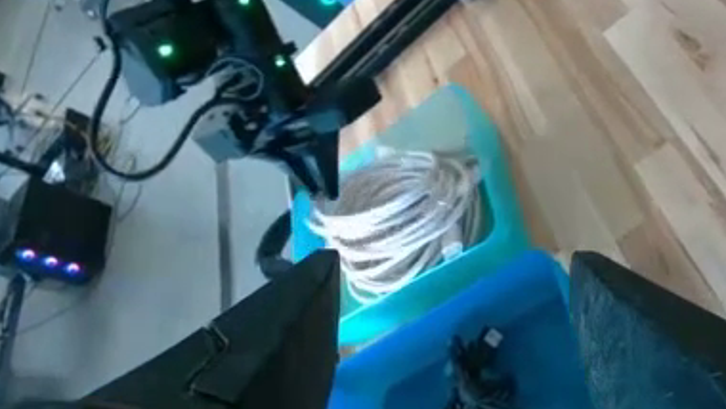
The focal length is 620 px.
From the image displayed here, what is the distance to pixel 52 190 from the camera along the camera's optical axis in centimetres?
367.0

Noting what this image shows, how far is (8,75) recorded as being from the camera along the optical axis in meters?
5.11

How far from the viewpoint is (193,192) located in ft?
10.27

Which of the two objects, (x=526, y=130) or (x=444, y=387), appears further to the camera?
(x=526, y=130)

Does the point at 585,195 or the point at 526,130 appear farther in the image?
the point at 526,130

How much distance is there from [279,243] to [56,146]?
4190mm

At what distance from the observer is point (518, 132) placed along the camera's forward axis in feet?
2.05

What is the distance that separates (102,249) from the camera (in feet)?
12.03

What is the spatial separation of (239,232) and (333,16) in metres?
0.97

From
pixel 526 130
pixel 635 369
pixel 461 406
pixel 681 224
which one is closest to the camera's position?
pixel 635 369

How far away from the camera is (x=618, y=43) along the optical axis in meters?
0.58

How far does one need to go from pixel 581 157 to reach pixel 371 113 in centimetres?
33.6

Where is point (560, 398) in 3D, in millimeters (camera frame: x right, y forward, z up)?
(158, 487, -154)

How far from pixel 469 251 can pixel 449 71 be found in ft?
0.98

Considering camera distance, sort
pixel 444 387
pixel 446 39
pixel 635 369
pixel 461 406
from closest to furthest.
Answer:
pixel 635 369
pixel 461 406
pixel 444 387
pixel 446 39

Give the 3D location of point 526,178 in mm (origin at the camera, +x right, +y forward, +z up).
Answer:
(160, 596, 25)

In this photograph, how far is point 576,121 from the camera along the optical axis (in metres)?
0.58

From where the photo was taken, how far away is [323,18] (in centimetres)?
244.6

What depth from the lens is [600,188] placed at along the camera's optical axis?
53.2cm

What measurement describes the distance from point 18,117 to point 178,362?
5430 mm

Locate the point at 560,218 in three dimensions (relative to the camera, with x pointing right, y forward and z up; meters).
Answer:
(0.179, 0.550, -0.013)

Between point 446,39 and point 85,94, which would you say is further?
point 85,94

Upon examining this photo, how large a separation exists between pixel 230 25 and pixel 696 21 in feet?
1.33
